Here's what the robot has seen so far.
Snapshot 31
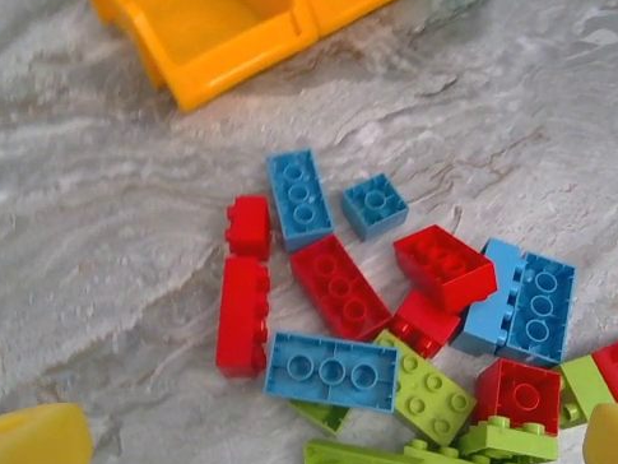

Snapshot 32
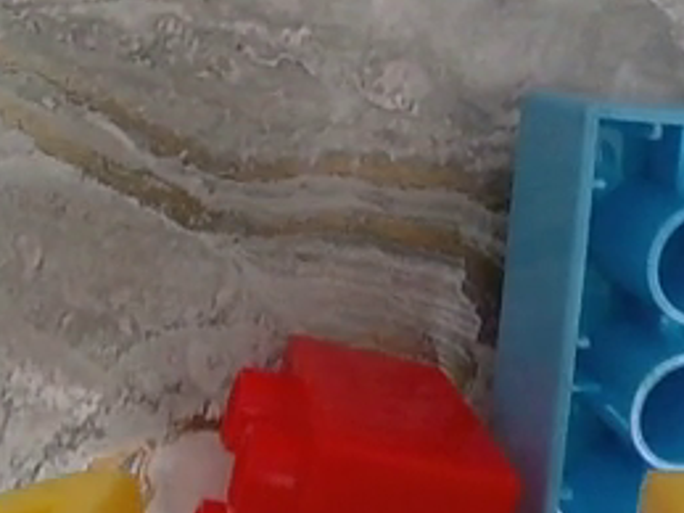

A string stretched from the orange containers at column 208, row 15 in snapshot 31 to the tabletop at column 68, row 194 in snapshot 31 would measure 19.4 centimetres.
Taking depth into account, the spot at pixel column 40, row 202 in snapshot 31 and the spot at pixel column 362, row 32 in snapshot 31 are 28.4 centimetres apart.
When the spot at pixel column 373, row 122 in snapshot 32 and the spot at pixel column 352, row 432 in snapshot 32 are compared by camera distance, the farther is the spot at pixel column 373, row 122 in snapshot 32.
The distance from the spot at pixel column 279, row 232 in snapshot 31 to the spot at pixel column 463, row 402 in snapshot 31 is 15.4 centimetres.
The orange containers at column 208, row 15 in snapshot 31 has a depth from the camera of 43.1 centimetres.
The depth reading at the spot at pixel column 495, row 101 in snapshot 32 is 12.1 centimetres.
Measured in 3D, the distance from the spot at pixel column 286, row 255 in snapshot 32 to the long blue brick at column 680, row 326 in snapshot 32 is 4.5 centimetres.
